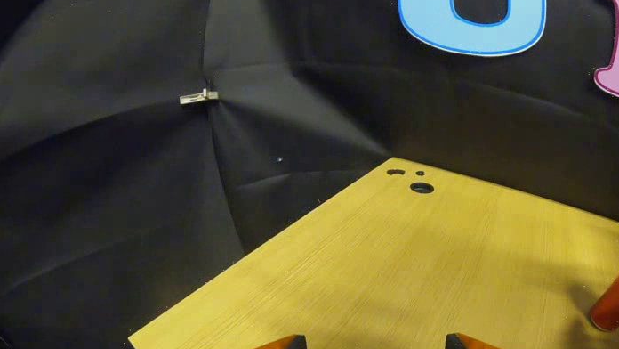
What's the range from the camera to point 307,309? approximately 0.311 m
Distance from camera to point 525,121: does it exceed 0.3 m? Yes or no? yes
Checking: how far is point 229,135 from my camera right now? approximately 0.715 m
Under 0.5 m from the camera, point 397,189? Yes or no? no
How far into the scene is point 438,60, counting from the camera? approximately 0.500 m
